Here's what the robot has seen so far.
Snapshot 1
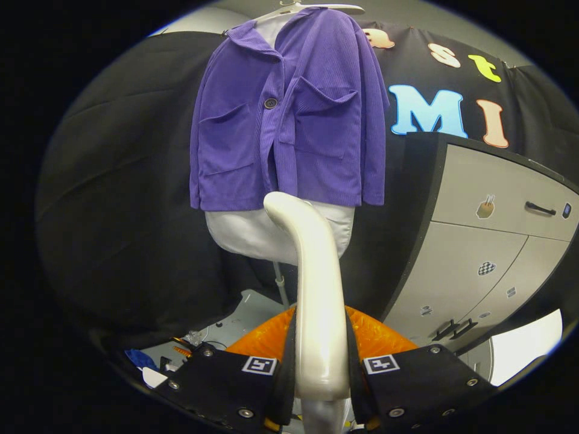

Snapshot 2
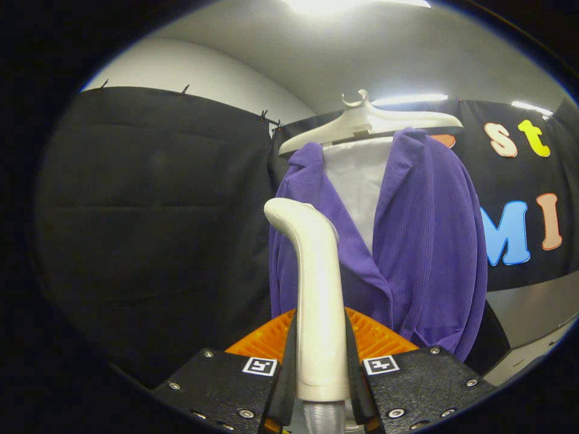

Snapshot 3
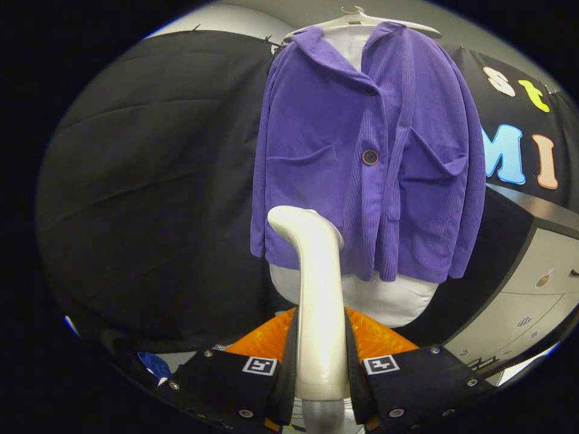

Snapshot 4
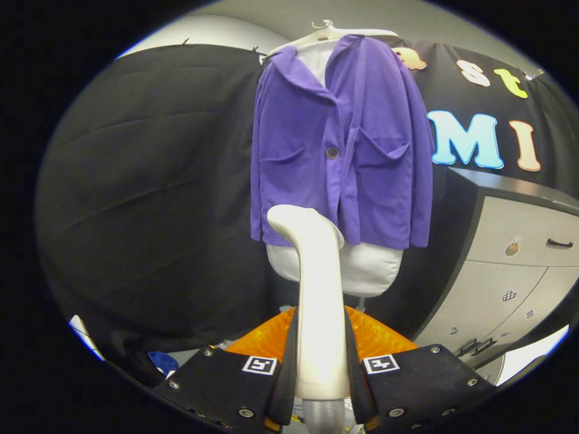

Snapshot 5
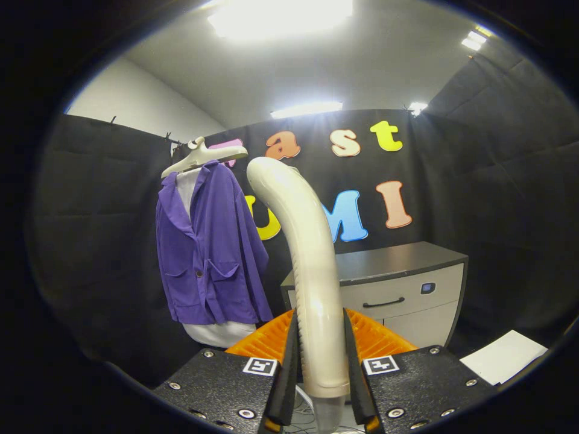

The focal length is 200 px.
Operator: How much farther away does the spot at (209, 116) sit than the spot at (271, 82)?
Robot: From the viewpoint, the spot at (209, 116) is farther than the spot at (271, 82) by approximately 546 millimetres.
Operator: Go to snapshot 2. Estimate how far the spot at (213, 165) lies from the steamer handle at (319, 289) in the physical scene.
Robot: A straight line from the steamer handle at (319, 289) to the spot at (213, 165) would be 922 millimetres long.
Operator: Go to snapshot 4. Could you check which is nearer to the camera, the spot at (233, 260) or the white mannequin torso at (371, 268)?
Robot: Of the spot at (233, 260) and the white mannequin torso at (371, 268), the camera is closer to the white mannequin torso at (371, 268).
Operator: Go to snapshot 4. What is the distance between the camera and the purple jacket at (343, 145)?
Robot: The estimated depth of the purple jacket at (343, 145) from the camera is 313 millimetres.
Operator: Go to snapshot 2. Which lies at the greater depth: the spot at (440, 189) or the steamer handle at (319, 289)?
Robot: Seen from the camera, of the spot at (440, 189) and the steamer handle at (319, 289) the further one is the spot at (440, 189).
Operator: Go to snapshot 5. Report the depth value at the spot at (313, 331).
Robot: The distance between the lens and the spot at (313, 331) is 96 millimetres.
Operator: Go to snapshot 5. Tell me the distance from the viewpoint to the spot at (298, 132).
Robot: The camera is separated from the spot at (298, 132) by 1219 millimetres.
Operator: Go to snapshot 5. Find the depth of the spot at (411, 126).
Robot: Measured from the camera, the spot at (411, 126) is 977 millimetres away.
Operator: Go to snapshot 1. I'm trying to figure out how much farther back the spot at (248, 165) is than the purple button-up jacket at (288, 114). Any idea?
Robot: Behind the purple button-up jacket at (288, 114), at a greater camera distance, sits the spot at (248, 165), by 66 millimetres.
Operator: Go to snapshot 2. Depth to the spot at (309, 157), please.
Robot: Along the camera's viewing axis, the spot at (309, 157) is 328 millimetres out.
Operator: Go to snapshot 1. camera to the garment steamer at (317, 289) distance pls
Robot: From where the picture was taken, the garment steamer at (317, 289) is about 115 millimetres away.
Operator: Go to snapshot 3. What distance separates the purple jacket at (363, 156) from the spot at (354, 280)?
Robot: Measured point to point, the purple jacket at (363, 156) and the spot at (354, 280) are 216 millimetres apart.
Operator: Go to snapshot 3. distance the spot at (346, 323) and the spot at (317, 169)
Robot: The vector from the spot at (346, 323) to the spot at (317, 169) has a length of 245 millimetres.
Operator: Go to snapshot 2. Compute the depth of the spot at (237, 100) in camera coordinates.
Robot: The scene depth at the spot at (237, 100) is 1391 millimetres.
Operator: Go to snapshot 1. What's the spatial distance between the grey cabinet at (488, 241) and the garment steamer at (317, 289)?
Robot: The vector from the grey cabinet at (488, 241) to the garment steamer at (317, 289) has a length of 351 millimetres.
